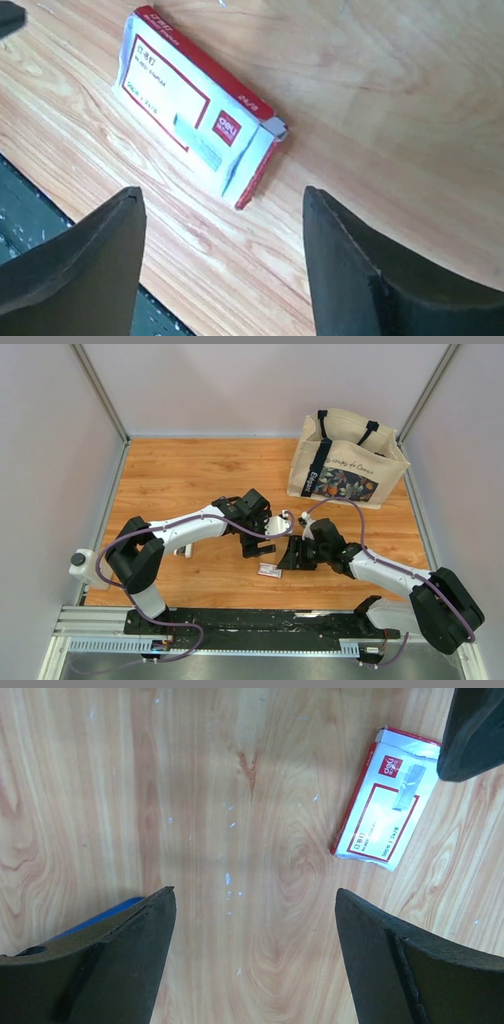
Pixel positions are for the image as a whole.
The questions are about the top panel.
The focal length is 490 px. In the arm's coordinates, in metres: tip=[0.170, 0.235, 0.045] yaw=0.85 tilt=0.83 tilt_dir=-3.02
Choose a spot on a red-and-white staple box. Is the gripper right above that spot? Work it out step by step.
Red-and-white staple box: at (198, 104)
Where the gripper would land: (278, 163)
Offset right in the image ≈ -0.030 m
Offset up in the image ≈ 0.018 m
Image right, in the arm's axes = (cos(yaw), sin(yaw)) = (cos(0.85), sin(0.85)) = (0.660, 0.751)
Image up, in the arm's axes = (-sin(yaw), cos(yaw)) = (-0.751, 0.660)
Move = offset right × image right + offset up × image up = -0.030 × (0.660, 0.751) + 0.018 × (-0.751, 0.660) = (-0.033, -0.011) m
Goal = tip + move = (0.170, 0.235) + (-0.033, -0.011) = (0.137, 0.224) m
Distance to move = √((-0.033)² + (-0.011)²) = 0.035 m
Lined up (within 0.02 m)? 0.035 ≥ 0.02, so no
